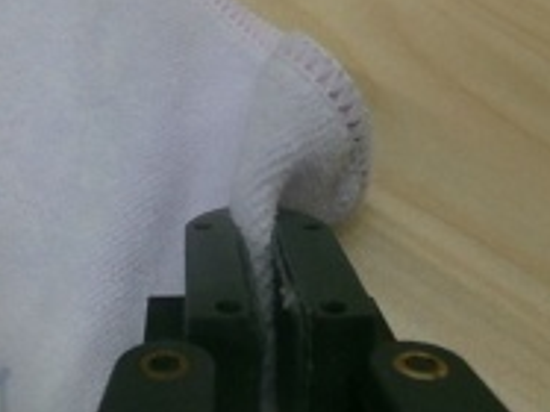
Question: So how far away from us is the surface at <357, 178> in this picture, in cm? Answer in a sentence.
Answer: Measured from the camera, the surface at <357, 178> is 10.8 cm away.

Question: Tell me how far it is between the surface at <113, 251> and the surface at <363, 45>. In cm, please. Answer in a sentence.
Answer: The distance separating the surface at <113, 251> and the surface at <363, 45> is roughly 7.1 cm.

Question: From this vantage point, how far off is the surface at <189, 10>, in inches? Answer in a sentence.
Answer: Looking through the camera, the surface at <189, 10> is about 5.6 in away.

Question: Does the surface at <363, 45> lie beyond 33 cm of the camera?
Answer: No

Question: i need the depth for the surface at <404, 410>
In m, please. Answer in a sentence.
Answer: From the lens, the surface at <404, 410> is about 0.064 m away.

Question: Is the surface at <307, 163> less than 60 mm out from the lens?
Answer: No

